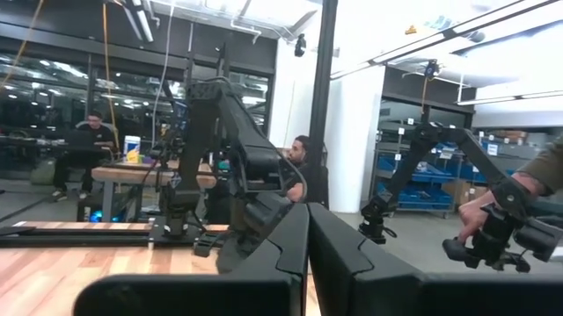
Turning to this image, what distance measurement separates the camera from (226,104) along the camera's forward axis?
53.8 centimetres

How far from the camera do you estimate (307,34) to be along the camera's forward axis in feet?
14.708

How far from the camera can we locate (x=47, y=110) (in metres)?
3.684

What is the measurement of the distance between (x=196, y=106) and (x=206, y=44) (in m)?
4.371

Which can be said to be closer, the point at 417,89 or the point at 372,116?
the point at 372,116

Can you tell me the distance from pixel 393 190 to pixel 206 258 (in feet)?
1.932

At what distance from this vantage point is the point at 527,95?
14.345 ft

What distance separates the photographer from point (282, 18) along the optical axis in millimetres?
4211

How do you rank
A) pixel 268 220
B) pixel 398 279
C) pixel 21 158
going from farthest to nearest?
1. pixel 21 158
2. pixel 268 220
3. pixel 398 279

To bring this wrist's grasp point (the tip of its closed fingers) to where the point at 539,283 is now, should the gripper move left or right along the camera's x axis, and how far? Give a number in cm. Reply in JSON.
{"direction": "right", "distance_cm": 2.2}

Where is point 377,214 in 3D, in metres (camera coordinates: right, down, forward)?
(0.306, 0.174, 0.922)

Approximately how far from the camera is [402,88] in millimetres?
5037

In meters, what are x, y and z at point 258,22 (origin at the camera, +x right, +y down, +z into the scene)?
(-0.388, -2.135, 4.362)

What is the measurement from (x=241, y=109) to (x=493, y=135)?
5.791m

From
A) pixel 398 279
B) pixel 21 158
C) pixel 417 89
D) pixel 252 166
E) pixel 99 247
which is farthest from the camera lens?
pixel 417 89

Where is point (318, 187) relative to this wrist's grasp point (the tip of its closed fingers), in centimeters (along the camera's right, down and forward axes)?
(9.3, 5.8, 72.0)

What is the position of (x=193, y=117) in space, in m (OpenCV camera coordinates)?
(-0.197, -0.096, 0.626)

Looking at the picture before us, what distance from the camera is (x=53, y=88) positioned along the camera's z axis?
370.0cm

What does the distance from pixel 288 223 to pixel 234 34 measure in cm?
505.1

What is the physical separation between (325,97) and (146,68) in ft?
13.215

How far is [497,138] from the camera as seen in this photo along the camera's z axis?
4896 millimetres

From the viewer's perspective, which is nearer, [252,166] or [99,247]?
[252,166]

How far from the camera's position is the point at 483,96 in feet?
16.143

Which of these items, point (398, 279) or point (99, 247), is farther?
point (99, 247)

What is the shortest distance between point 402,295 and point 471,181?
5850mm

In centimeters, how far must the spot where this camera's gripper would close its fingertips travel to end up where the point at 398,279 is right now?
6.8

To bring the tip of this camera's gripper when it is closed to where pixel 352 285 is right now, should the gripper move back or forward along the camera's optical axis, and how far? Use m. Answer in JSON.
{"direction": "back", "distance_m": 0.051}
